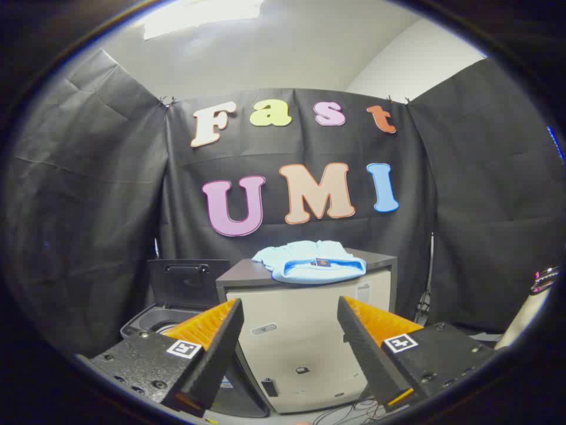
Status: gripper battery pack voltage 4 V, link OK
depth of the spot at pixel 183,236
[mm]
Answer: 860
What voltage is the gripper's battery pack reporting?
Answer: The battery pack is reporting 4 V.
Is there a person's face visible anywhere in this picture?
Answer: No, there isn't.
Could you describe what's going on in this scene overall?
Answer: A two-fingered gripper with orange wedge-shaped parts reaches toward a small cabinet with a light blue piece of fabric lying on top. Behind it, black cloth hangs as a backdrop, decorated with large colourful letters. A dark bin-like object with an open lid stands to the left of the cabinet.
I'm wondering how far the beige cabinet at 305,348 is from the point at 169,319. [mm]
Answer: 495
